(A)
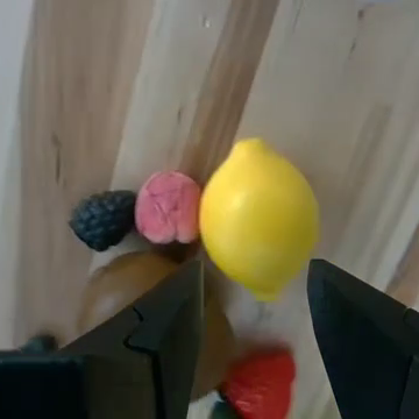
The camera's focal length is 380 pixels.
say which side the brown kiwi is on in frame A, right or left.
Left
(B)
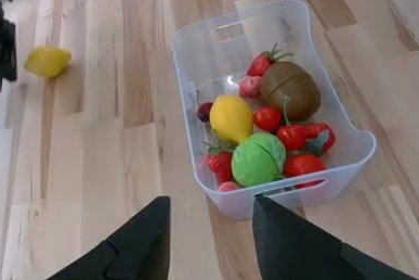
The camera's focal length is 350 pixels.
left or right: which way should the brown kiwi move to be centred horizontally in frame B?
Left
